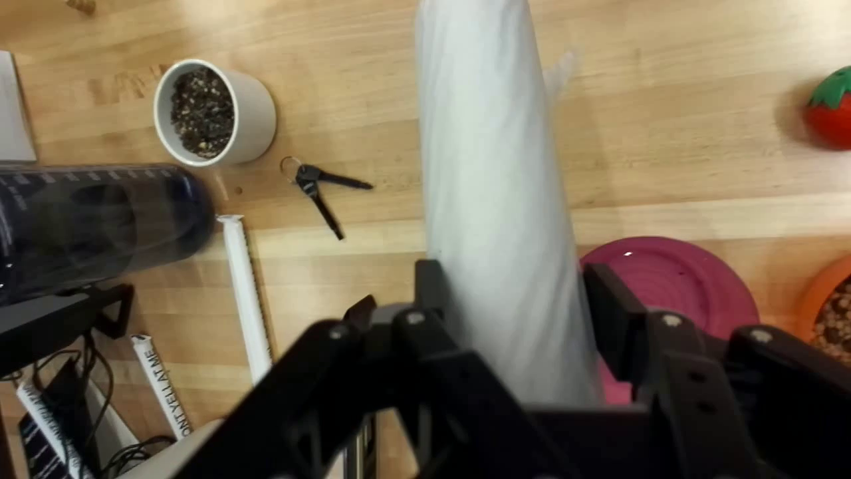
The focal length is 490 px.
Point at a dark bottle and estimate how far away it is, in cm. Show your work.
Position in the image: (102, 221)
Edge pixels: (105, 165), (107, 277)
Apparent size = sqrt((107 - 105)^2 + (277 - 165)^2) = 112 px
Actual size: about 8.4 cm
Depth = focal length * actual size / apparent size = 490 * 8.4 / 112 = 36.8 cm
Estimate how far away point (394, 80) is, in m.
0.378
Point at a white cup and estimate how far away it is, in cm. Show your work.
Position in the image: (255, 120)
Edge pixels: (153, 113), (275, 113)
Apparent size = 275 - 153 = 122 px
Actual size: about 9.3 cm
Depth = focal length * actual size / apparent size = 490 * 9.3 / 122 = 37.4 cm
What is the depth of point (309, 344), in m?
0.111
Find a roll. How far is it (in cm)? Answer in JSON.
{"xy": [500, 243], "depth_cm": 14.8}
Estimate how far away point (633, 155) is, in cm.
33.7
